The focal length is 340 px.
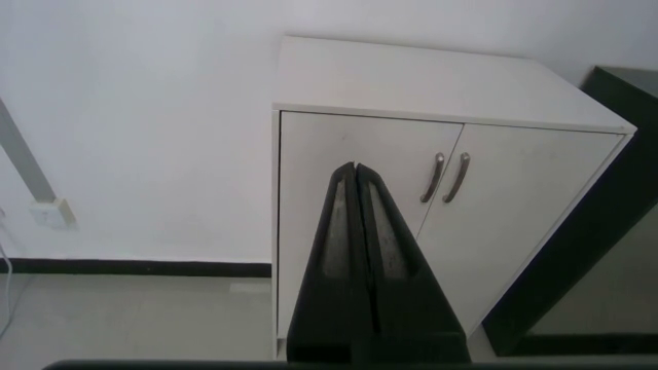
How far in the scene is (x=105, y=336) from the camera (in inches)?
29.43

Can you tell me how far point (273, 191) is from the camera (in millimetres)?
393

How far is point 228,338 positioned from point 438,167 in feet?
2.099

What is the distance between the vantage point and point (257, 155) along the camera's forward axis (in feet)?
2.108

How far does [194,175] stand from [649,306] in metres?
1.025

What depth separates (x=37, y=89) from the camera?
54.0 cm

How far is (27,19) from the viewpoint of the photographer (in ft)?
1.565

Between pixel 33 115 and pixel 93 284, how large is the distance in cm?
44.8

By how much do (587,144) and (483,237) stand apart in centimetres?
17.9

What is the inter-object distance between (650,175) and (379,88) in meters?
0.423

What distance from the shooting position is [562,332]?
0.751 m

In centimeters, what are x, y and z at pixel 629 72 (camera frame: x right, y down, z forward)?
(51.0, -19.7, 55.8)

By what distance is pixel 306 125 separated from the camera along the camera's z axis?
34.1 centimetres

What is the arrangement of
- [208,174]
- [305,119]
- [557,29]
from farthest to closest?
[208,174]
[557,29]
[305,119]

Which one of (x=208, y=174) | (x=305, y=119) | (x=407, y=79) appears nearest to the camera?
(x=305, y=119)

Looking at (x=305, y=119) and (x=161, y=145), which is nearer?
(x=305, y=119)

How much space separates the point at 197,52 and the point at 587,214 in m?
0.693

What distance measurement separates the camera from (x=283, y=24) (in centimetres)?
50.2

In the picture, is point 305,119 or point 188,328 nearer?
point 305,119

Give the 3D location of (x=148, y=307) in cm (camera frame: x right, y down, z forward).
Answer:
(-42.7, 28.4, 79.9)

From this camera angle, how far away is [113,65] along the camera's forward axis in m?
0.523

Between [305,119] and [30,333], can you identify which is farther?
[30,333]

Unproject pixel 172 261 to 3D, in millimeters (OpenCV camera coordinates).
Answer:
(-383, 179, 827)
